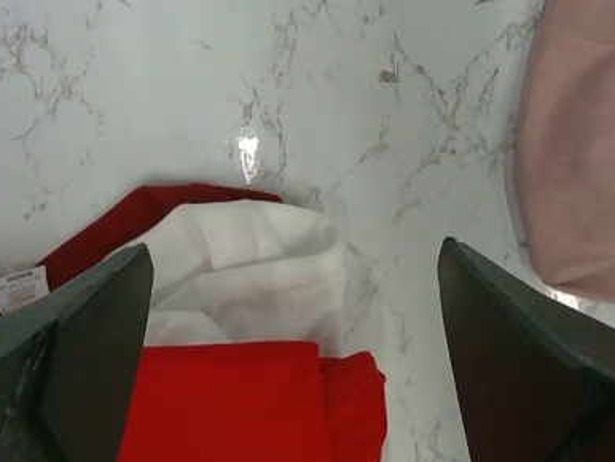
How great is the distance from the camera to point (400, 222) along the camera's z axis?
0.321 metres

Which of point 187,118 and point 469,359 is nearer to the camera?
point 469,359

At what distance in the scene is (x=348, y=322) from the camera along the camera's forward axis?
1.094 feet

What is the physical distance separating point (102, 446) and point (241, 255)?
0.181 m

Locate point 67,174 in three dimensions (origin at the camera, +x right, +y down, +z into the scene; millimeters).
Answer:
(-124, -30, 321)

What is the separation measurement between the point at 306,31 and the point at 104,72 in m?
0.104

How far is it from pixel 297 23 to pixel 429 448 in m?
0.235

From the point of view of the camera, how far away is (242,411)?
0.809ft

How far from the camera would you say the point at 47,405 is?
9.0 cm

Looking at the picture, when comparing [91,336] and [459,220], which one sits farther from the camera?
[459,220]

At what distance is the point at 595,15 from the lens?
290mm

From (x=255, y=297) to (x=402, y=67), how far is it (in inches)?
5.22

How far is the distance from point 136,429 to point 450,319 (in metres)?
0.155

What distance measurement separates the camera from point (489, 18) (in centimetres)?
29.9

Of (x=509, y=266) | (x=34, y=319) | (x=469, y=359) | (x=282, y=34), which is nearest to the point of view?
(x=34, y=319)

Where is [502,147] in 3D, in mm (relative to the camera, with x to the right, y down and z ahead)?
(98, -42, 312)

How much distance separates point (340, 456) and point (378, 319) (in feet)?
0.266

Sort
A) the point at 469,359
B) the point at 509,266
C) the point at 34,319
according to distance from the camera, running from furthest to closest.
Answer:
the point at 509,266 > the point at 469,359 > the point at 34,319

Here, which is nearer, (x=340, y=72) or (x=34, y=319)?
(x=34, y=319)

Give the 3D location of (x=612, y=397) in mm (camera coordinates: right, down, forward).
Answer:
(33, 18, 70)

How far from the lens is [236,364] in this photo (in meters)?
0.250

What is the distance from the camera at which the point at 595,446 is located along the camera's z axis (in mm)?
74

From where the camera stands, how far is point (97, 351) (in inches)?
4.38
